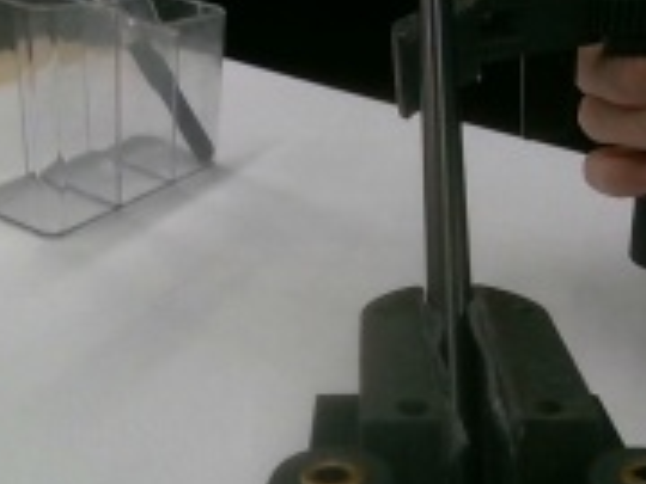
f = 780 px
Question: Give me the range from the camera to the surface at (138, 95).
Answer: Somewhere near 373 millimetres.

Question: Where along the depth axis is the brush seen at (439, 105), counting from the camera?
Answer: It's about 118 millimetres away.

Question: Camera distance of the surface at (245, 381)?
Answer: About 286 millimetres from the camera.

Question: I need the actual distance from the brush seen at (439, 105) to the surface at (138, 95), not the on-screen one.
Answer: That's roughly 279 millimetres.

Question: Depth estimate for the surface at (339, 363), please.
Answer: The surface at (339, 363) sits about 303 millimetres away.

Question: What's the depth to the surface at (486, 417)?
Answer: About 84 millimetres from the camera.

